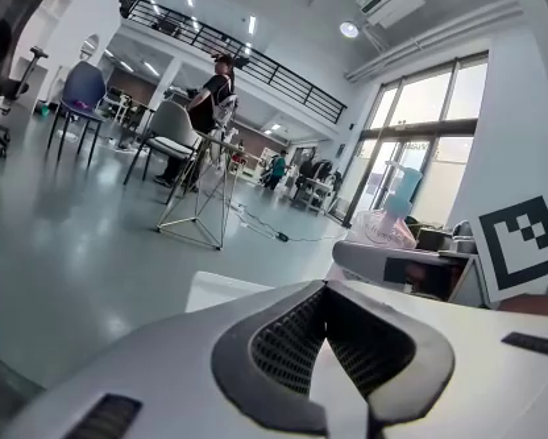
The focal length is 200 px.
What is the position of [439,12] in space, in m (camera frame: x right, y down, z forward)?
(3.257, -4.337, 1.856)

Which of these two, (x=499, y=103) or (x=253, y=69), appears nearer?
(x=499, y=103)

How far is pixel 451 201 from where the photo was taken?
2245mm

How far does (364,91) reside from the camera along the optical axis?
4.90 m

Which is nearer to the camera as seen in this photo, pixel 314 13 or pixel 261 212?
pixel 261 212

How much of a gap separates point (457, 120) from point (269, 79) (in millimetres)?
5009

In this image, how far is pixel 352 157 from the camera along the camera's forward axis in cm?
506.1

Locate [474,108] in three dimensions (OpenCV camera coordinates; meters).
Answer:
(3.250, -1.747, 1.903)

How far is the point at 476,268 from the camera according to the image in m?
0.09

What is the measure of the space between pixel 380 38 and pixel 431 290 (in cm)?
641.7

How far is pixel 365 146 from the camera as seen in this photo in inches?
183.51

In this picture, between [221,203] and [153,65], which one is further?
[153,65]

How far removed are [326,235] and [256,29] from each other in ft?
22.52

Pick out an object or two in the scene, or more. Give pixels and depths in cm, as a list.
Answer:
- bottle [398,220]: 17.2 cm

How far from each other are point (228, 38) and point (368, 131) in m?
5.03

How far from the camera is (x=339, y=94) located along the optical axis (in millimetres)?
5518

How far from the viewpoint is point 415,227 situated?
122.6 centimetres

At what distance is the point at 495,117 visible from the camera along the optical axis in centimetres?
140.0
